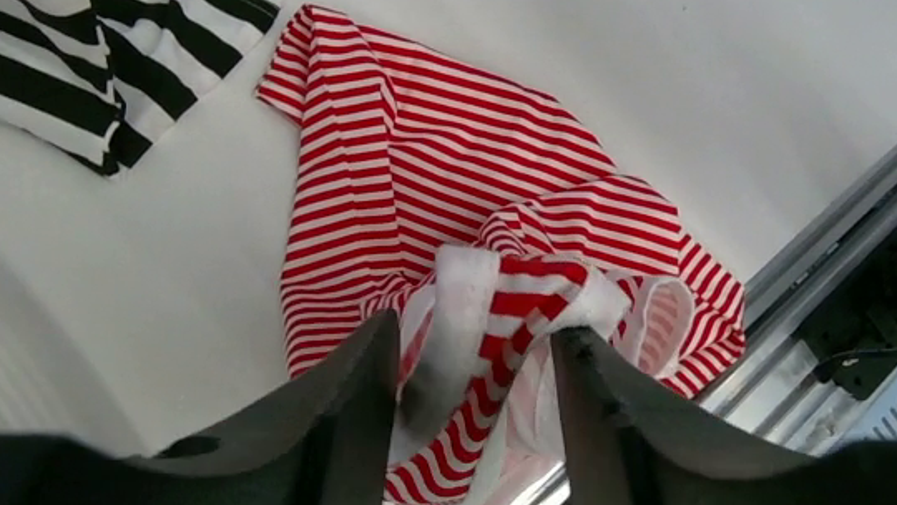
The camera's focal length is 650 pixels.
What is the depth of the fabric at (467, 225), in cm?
39.7
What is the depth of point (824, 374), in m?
0.455
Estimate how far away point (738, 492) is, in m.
0.044
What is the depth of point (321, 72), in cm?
38.5
